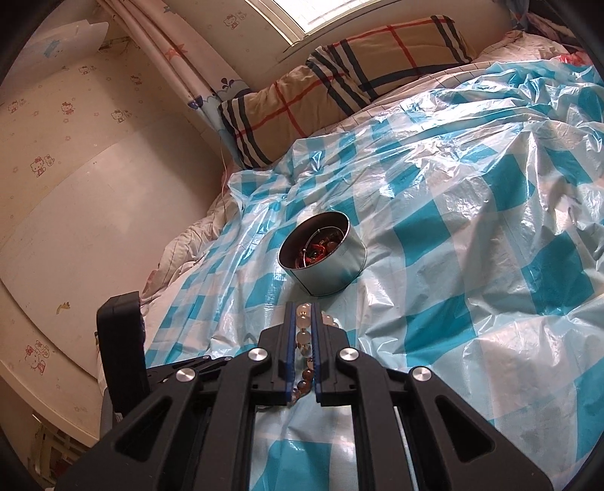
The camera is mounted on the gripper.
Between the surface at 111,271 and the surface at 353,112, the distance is 113 cm.
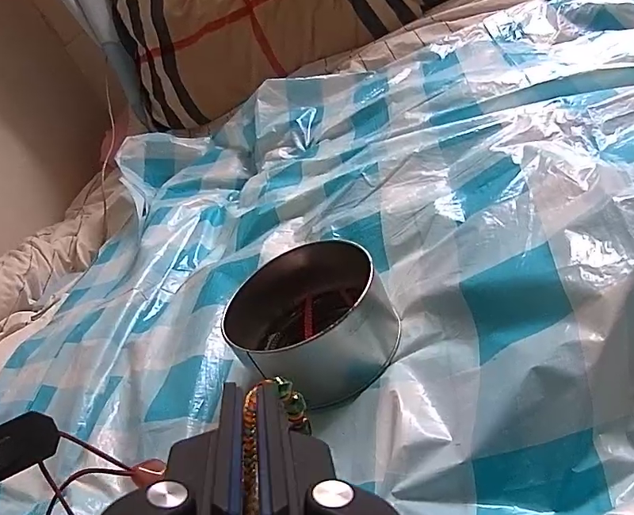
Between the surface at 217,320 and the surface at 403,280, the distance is 15 cm.
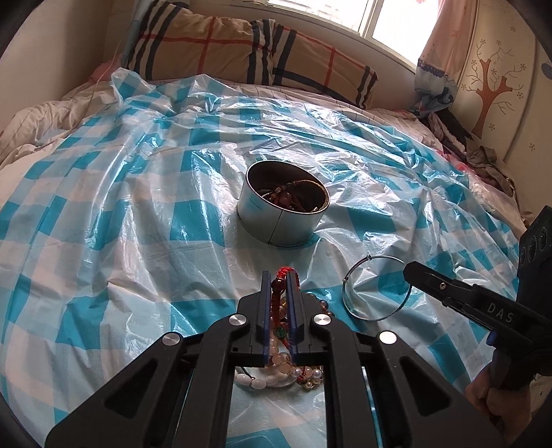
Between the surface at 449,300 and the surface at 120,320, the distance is 24 cm.
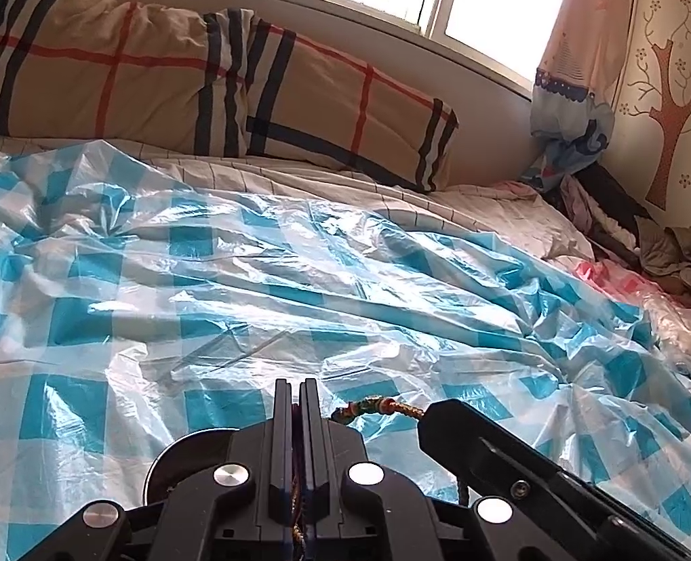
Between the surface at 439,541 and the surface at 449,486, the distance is 21 cm.
